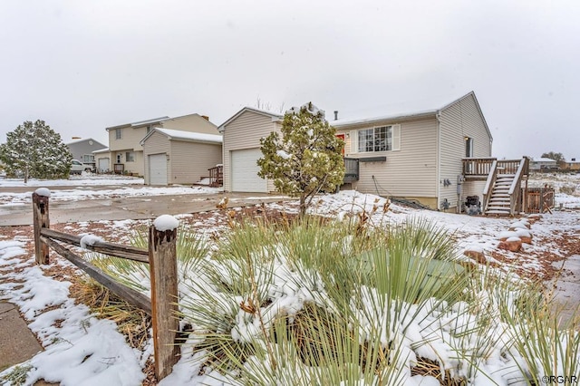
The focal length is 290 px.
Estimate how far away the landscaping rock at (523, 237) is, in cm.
578.1
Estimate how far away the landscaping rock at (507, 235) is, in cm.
582.8
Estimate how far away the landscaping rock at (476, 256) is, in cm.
394.1
